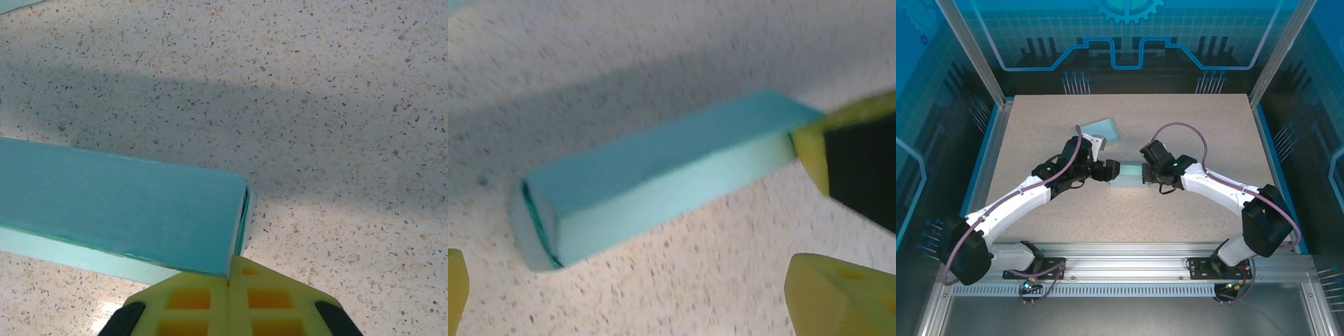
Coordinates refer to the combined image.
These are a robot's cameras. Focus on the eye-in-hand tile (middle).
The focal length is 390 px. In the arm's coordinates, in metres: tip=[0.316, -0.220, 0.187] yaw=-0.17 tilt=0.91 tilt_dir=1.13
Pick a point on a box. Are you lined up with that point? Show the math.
Box: at (661, 175)
Spot straight below the gripper: (538, 281)
Error right in the picture: about 0.033 m
Error up in the picture: about 0.041 m
Picture right, in the arm's axes = (cos(yaw), sin(yaw)) = (cos(-0.17), sin(-0.17)) = (0.986, -0.169)
Picture up, in the arm's axes = (-sin(yaw), cos(yaw)) = (0.169, 0.986)
Move = error right * picture right + error up * picture up = 0.033 * (0.986, -0.169) + 0.041 * (0.169, 0.986) = (0.039, 0.035) m
New position = tip + move = (0.316, -0.220) + (0.039, 0.035) = (0.355, -0.185) m
Distance to move = sqrt(0.039^2 + 0.035^2) = 0.052 m
Lined up (within 0.02 m)? 0.052 >= 0.02, so no
